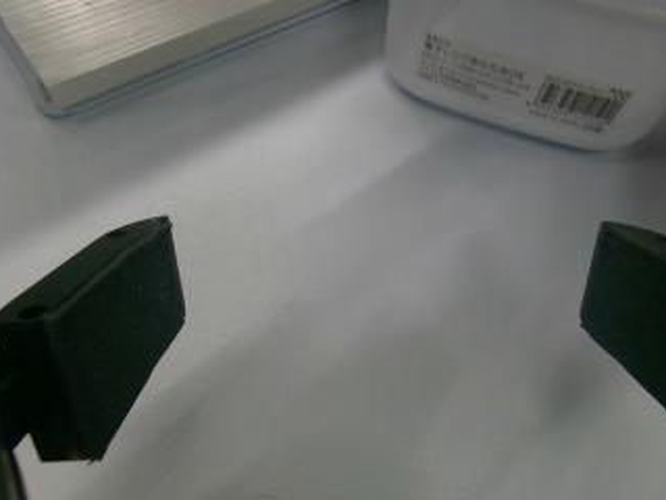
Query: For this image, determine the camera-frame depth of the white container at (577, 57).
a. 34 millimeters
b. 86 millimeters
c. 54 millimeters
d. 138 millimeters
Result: d
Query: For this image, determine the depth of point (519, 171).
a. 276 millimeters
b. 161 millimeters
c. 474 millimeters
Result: b
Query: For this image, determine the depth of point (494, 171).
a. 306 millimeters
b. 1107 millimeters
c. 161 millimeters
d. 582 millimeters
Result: c
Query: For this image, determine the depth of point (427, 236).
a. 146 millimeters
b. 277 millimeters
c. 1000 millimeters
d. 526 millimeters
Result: a
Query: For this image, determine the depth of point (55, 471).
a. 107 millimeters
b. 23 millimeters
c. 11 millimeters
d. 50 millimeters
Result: a
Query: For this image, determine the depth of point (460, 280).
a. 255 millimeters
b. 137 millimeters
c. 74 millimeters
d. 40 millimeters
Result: b
